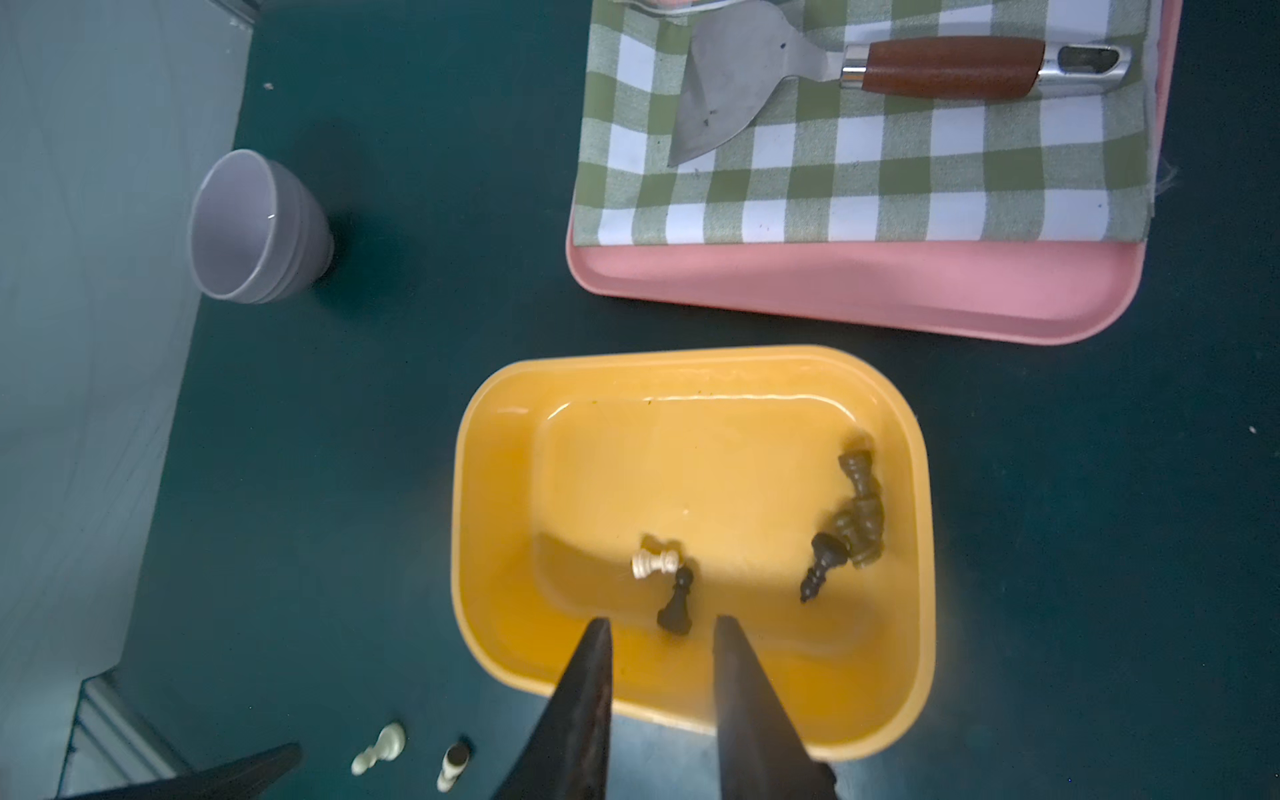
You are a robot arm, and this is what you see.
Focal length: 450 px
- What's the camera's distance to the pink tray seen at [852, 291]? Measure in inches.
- approx. 10.0 inches
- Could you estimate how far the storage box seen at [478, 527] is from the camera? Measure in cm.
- approx. 27.4 centimeters
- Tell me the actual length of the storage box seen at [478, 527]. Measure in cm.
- approx. 24.4 centimeters
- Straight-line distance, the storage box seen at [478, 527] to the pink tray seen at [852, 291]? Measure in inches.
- approx. 10.0 inches
